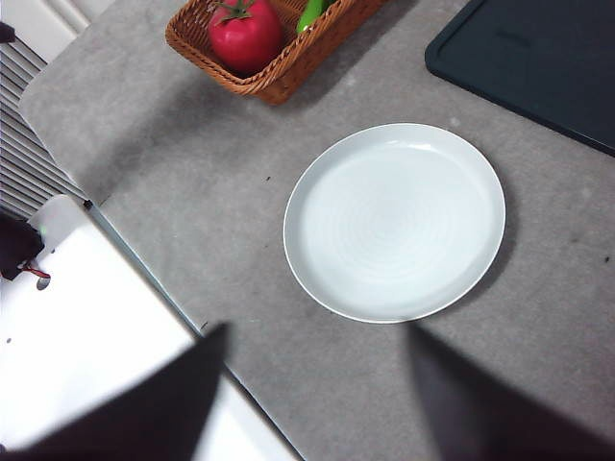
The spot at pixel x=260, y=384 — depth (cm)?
35.8
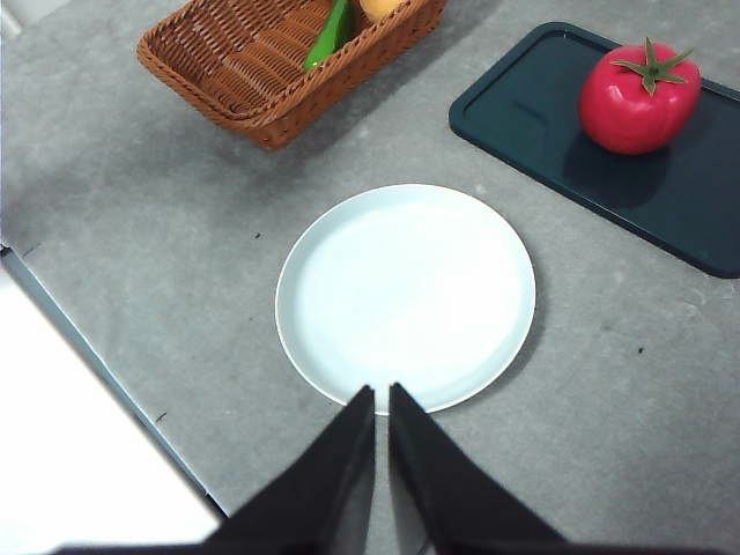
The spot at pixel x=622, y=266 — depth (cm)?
37.3
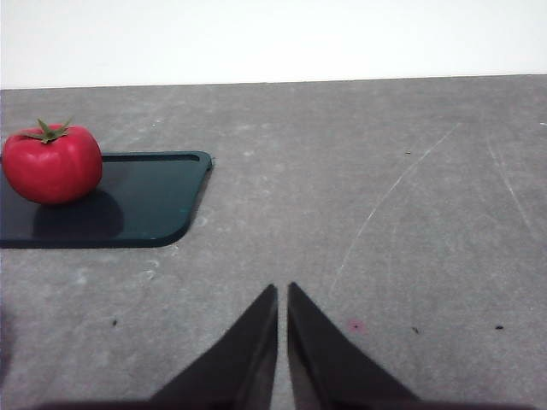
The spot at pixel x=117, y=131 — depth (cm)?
52.0
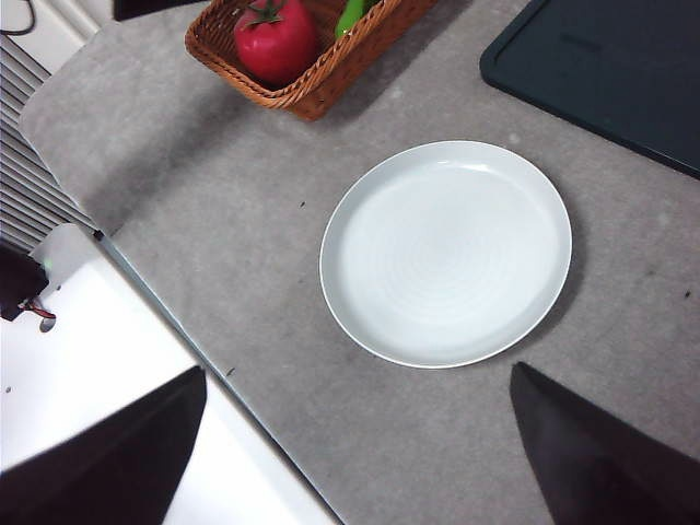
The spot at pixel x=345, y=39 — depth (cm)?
42.5
